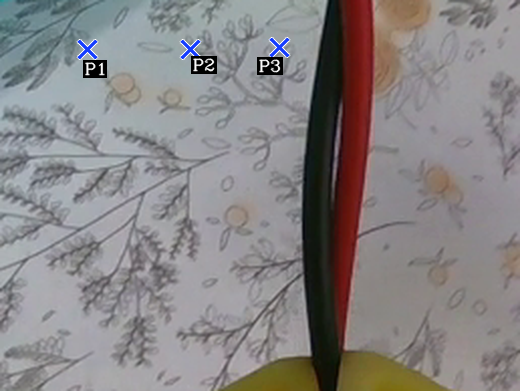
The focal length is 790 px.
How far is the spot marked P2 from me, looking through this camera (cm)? 32.8
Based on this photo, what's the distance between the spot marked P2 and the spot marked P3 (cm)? 4.0
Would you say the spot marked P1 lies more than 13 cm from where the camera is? Yes.
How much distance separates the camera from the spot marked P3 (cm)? 34.0
